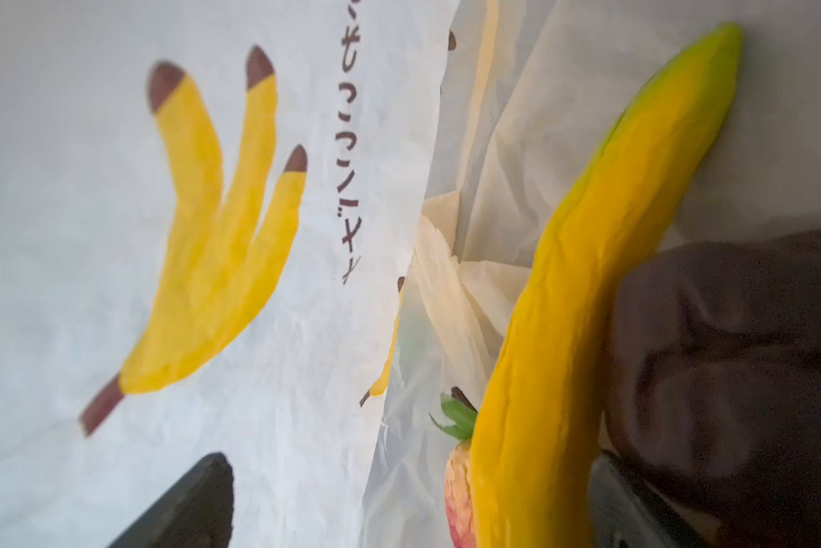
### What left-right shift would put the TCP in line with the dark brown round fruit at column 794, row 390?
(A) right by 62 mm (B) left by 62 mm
(A)

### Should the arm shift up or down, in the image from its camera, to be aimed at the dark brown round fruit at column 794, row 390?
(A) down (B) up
(B)

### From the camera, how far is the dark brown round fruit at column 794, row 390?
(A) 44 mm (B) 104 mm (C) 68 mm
(C)

